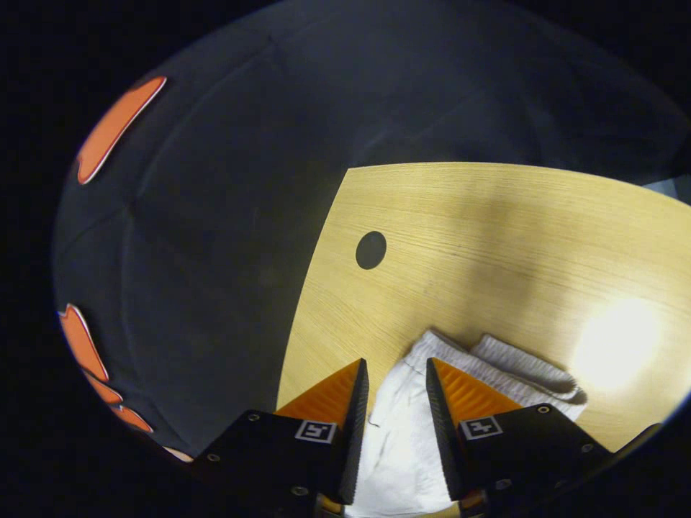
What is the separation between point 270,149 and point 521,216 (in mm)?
338

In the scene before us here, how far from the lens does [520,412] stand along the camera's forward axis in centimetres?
5.0

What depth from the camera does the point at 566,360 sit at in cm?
10.3

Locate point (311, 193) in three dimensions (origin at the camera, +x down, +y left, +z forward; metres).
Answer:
(-0.124, 0.061, 0.374)

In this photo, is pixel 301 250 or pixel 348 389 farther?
pixel 301 250

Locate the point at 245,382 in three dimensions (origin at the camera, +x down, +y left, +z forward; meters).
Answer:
(0.261, 0.208, 0.355)

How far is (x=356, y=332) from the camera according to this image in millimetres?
287

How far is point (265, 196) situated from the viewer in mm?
320

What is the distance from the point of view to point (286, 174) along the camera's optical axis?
1.084ft

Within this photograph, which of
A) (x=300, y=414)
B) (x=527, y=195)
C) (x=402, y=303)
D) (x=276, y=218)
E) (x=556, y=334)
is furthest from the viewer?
(x=276, y=218)

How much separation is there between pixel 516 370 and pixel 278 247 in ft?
1.180

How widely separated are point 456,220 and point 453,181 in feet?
0.203

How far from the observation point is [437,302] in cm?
21.5

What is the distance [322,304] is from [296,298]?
2.87 inches

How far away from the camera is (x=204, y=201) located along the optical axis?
10.28 inches

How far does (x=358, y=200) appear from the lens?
362 mm

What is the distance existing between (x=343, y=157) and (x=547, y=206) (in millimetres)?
339

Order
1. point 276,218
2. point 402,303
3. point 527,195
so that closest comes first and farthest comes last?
point 527,195, point 402,303, point 276,218

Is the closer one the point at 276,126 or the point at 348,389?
the point at 348,389

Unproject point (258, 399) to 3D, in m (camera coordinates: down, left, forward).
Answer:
(0.328, 0.202, 0.378)

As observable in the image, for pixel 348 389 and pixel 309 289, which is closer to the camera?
pixel 348 389

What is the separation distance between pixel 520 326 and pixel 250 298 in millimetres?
362

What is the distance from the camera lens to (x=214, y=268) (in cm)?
29.8
